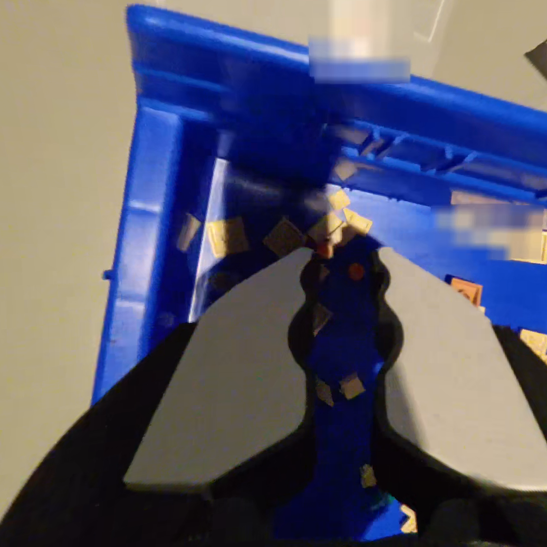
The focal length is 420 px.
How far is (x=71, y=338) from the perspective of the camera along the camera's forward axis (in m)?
0.211

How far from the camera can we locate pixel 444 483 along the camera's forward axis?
0.061 meters

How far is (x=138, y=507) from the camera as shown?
0.064 metres

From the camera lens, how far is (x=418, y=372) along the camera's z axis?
7.8 cm

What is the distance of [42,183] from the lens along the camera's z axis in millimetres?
206

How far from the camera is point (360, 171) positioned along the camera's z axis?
165 millimetres

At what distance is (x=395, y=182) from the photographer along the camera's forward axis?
0.168 m

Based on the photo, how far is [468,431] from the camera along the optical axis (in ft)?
0.216

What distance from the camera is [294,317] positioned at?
9.6cm
